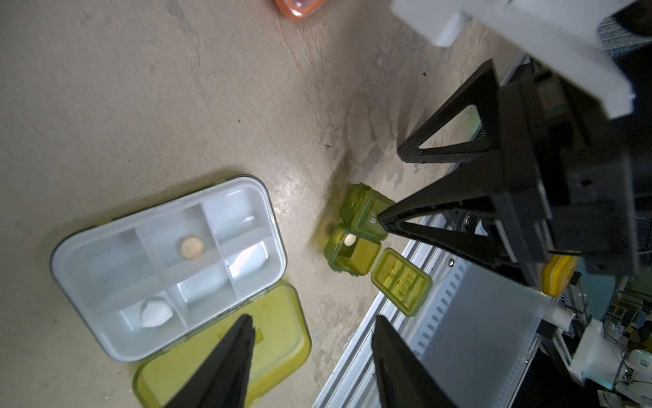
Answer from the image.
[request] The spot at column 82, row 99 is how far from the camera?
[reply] 9.2 centimeters
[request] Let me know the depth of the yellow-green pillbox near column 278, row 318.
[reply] 15.9 centimeters
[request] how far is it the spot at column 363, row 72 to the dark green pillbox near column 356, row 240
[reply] 11.1 centimeters
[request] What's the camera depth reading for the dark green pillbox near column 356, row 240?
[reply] 16.3 centimeters
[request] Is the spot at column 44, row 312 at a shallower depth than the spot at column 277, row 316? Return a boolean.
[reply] True
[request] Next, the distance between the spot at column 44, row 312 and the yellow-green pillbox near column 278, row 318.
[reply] 11.4 centimeters
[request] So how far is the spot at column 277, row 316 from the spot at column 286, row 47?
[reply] 16.1 centimeters
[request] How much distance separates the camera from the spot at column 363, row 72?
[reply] 16.1 centimeters
